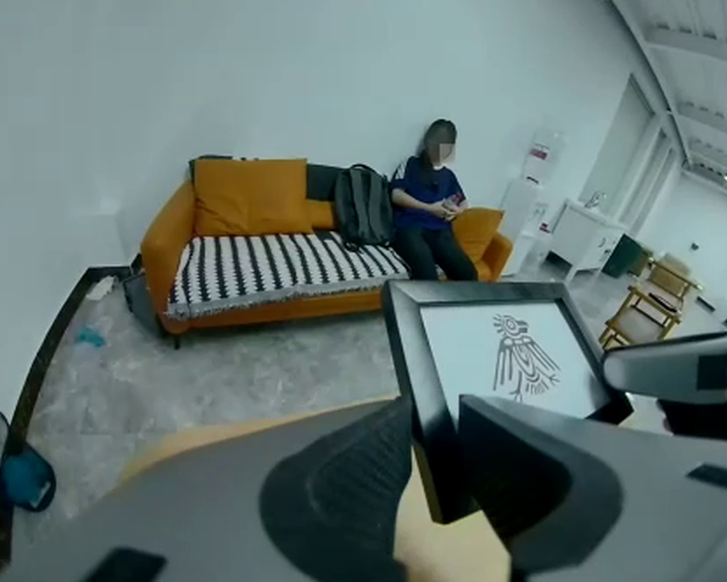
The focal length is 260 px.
Find the depth of the orange sofa near (289,263). (in m)

Maybe 1.06m.

How far back is the spot at pixel (617,269) relative to the spot at pixel (479,221), as seen by the camera in m?

The gap is 1.29m.

Find the distance between the spot at pixel (507,484) and the camera. (in m)

It's about 0.07m away.

From where this photo was taken, how far away is the spot at pixel (244,390) in m?

Maybe 1.01m.

